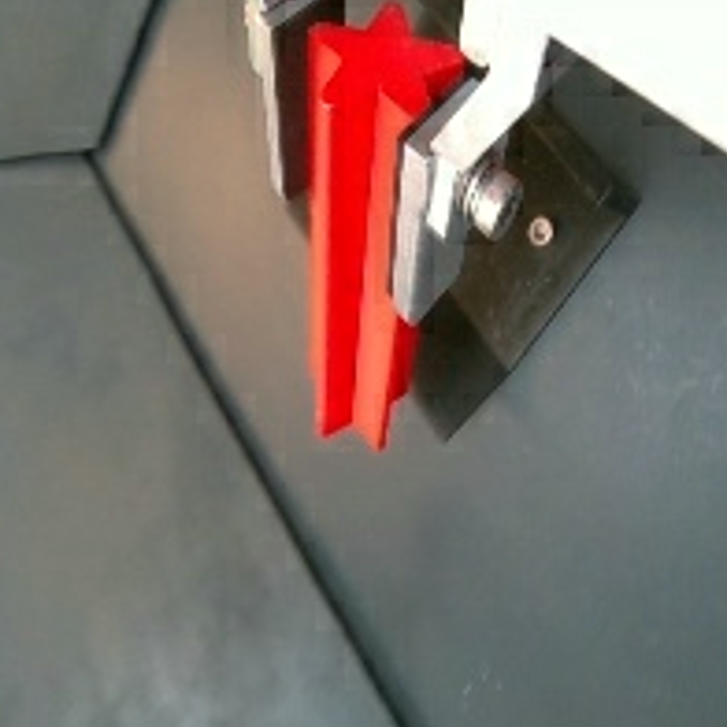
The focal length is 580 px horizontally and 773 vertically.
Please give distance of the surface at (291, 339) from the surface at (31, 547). Around 18.0 cm
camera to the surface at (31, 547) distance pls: Around 33.5 cm
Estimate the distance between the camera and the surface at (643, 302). Around 24.7 cm
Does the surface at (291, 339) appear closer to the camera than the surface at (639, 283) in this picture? No
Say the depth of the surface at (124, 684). Around 31.7 cm
